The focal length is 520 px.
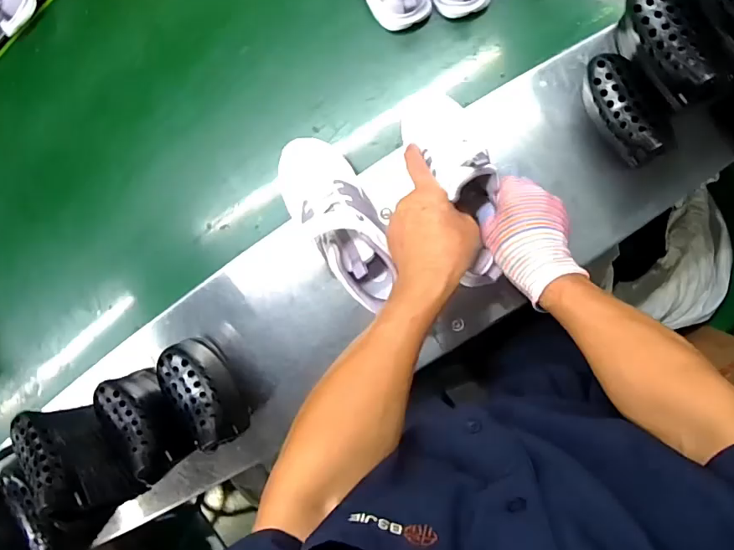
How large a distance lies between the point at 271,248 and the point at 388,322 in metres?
0.267

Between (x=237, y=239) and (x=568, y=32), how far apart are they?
1.679 ft

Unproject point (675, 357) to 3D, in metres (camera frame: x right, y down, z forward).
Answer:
(0.233, 0.066, 0.338)

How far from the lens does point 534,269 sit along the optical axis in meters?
0.463

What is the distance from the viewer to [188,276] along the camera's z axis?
66.7 cm

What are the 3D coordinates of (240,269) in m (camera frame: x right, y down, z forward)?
(-0.160, -0.007, 0.635)

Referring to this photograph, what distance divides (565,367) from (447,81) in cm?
37.3

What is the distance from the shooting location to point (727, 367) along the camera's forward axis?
89.2cm

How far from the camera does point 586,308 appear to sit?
1.351ft

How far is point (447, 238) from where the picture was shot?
45.2 centimetres

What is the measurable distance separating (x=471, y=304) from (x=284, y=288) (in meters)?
0.235

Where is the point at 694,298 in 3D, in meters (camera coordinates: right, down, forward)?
(0.805, 0.066, 1.086)

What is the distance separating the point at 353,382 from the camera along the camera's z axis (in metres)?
0.378

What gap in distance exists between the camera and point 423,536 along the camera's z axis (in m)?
0.249

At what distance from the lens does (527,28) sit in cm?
59.7

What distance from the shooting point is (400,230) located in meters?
0.479
